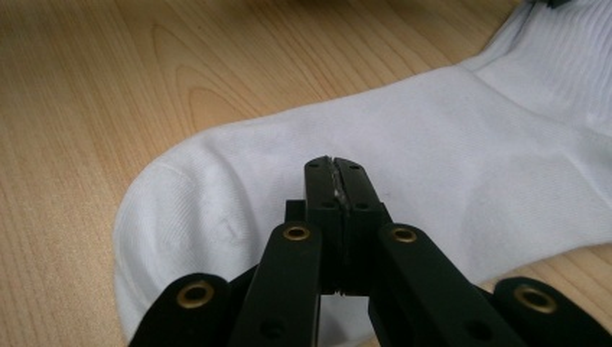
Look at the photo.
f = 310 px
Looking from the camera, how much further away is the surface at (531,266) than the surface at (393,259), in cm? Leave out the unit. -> 5
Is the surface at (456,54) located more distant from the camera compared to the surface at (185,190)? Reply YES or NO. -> YES
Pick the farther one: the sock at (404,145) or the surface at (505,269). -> sock at (404,145)
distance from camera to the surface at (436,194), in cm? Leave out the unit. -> 12
